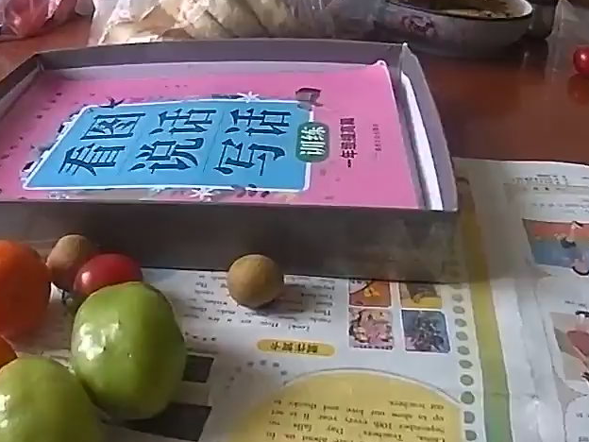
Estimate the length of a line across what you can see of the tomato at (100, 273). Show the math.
True size: about 2.7 cm
Edges: (75, 281), (135, 262)
Size in pixels = sqrt((135 - 75)^2 + (281 - 262)^2) = 63 px
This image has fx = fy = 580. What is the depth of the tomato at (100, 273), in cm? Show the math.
Distance = focal length * true size / size in pixels = 580 * 2.7 / 63 = 24.9 cm
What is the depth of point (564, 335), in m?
0.229
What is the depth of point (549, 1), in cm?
51.4
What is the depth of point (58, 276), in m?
0.257
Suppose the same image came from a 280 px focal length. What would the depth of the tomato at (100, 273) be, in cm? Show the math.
Distance = focal length * true size / size in pixels = 280 * 2.7 / 63 = 12.0 cm
